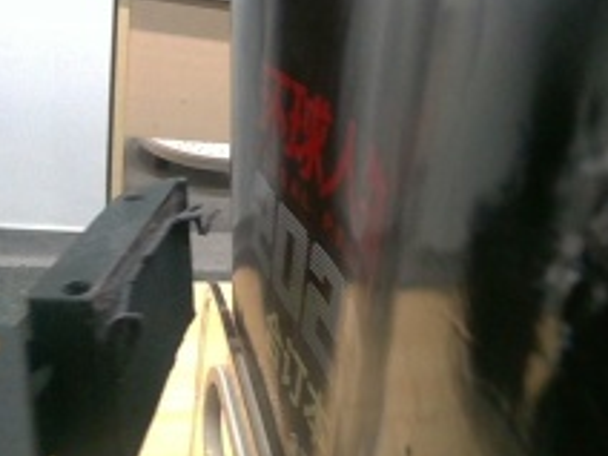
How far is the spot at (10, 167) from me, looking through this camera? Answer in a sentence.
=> I'd say 1.49 meters.
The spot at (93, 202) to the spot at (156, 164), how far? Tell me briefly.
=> ~0.52 meters
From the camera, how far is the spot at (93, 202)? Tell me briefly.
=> 1.57 meters, roughly.
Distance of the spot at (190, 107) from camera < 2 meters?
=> Yes
